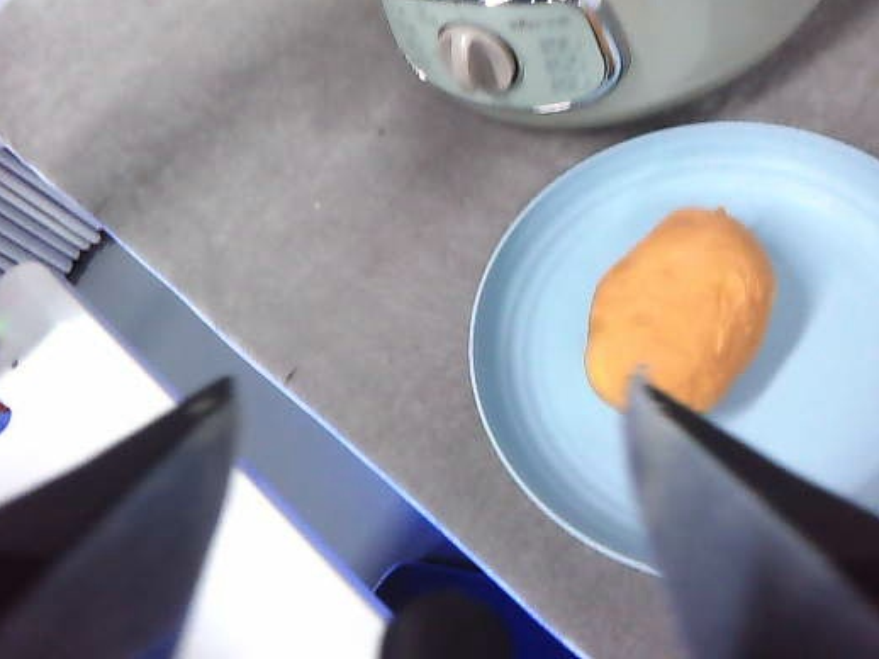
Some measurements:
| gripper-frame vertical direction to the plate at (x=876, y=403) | down |
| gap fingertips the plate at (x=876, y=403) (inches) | 9.3 |
